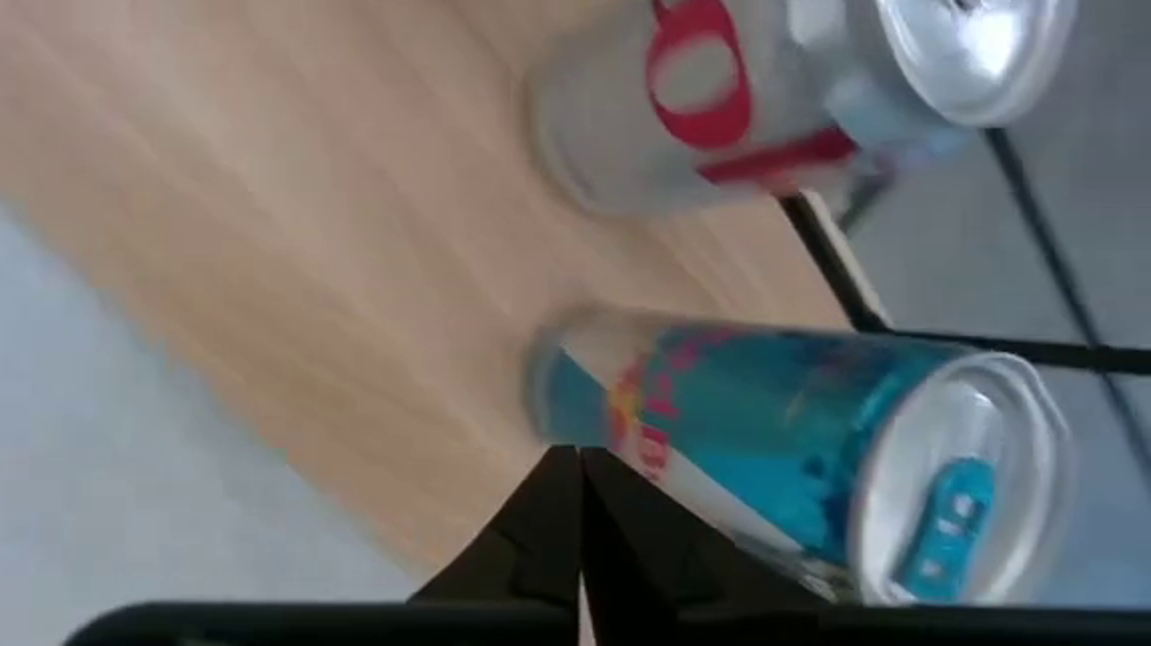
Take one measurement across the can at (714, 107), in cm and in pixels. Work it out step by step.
Actual span: about 12.9 cm
Edge pixels: (533, 107), (1027, 107)
Apparent span = 1027 - 533 = 494 px
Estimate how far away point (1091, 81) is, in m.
1.536
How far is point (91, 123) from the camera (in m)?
0.167
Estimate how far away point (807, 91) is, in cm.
11.8
